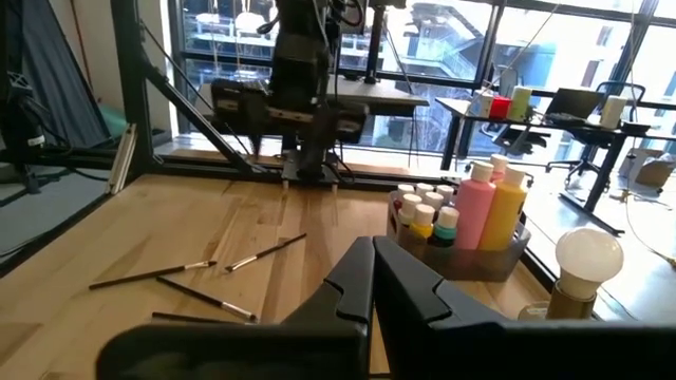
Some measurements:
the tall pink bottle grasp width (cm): 5
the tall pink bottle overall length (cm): 13
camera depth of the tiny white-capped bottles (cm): 49
